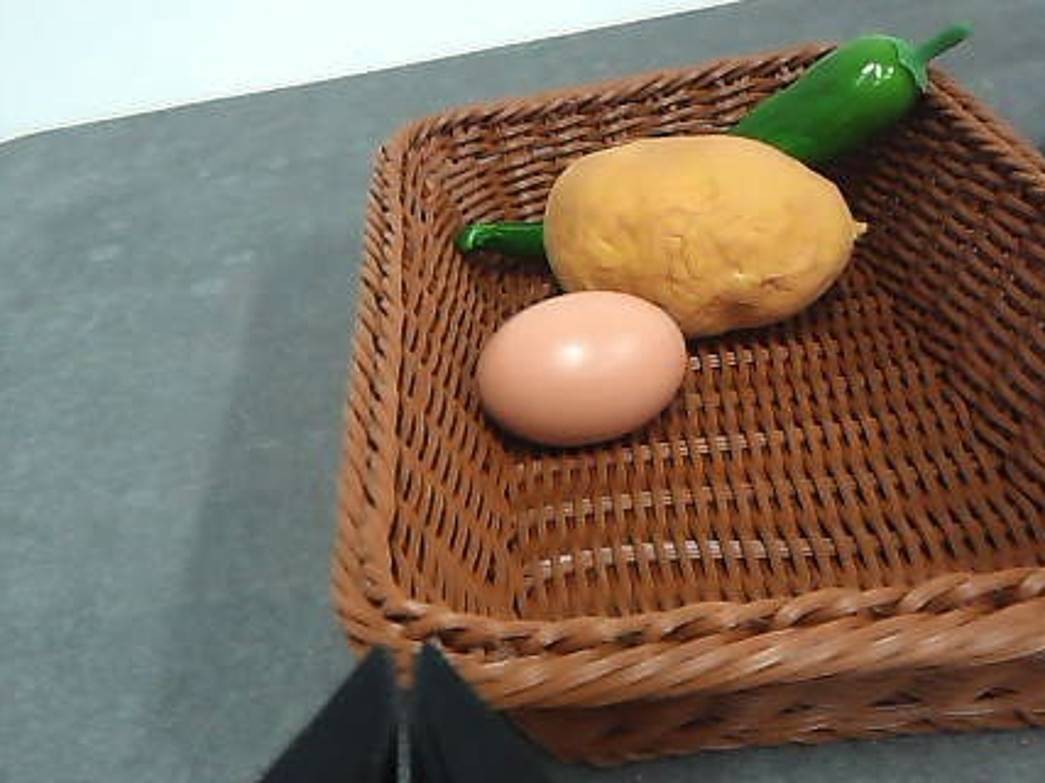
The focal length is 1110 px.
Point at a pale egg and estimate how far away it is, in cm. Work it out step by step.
Pixel: (583, 365)
Edge pixels: (478, 369), (686, 369)
Size in pixels = 686 - 478 = 208 px
Real size ≈ 5.8 cm
Depth = focal length · real size / size in pixels = 1110 · 5.8 / 208 = 31.0 cm
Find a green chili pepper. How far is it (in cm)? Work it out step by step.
Pixel: (850, 96)
Edge pixels: (830, 51), (883, 128)
Size in pixels = √((883 - 830)² + (128 - 51)²) = 93 px
Real size ≈ 3.1 cm
Depth = focal length · real size / size in pixels = 1110 · 3.1 / 93 = 37.0 cm
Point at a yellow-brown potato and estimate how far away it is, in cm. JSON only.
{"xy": [703, 231], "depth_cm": 32.1}
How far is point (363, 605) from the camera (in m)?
0.212
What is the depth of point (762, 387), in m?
0.332
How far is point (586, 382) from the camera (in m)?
0.298
